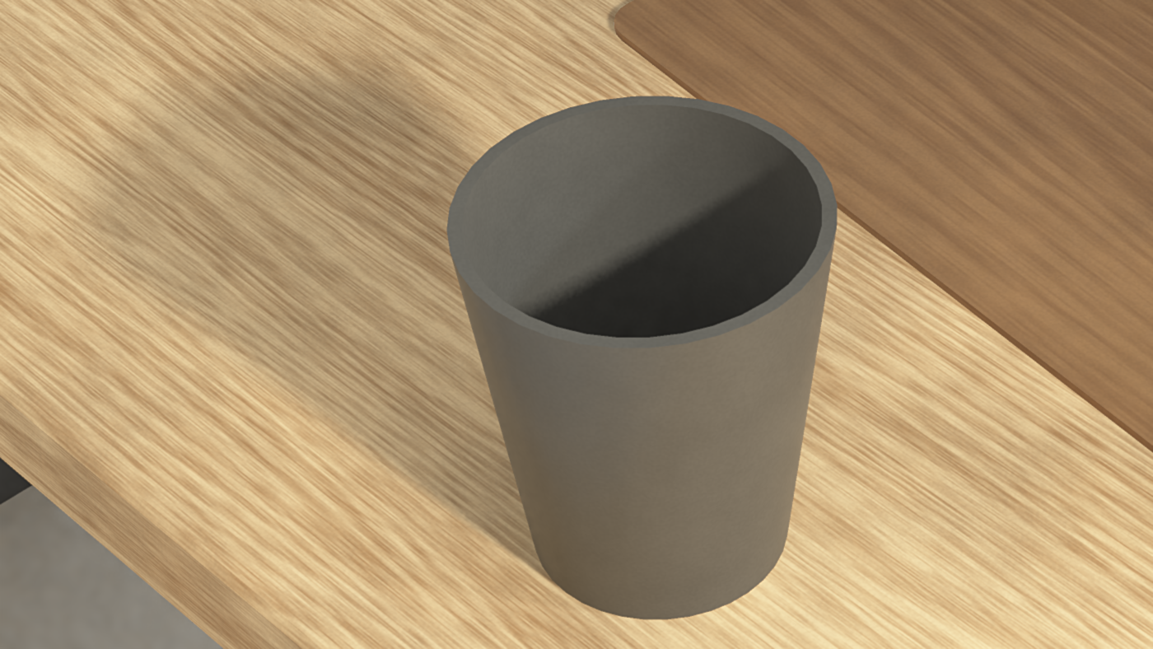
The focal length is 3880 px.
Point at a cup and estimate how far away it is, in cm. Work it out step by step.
Pixel: (660, 421)
Edge pixels: (581, 602), (662, 96)
Size in pixels = √((662 - 581)² + (602 - 96)²) = 512 px
Physical size ≈ 10.7 cm
Distance = focal length · physical size / size in pixels = 3880 · 10.7 / 512 = 81.1 cm
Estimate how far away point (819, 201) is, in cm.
77.5
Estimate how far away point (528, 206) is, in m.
0.80
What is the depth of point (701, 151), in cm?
80.2
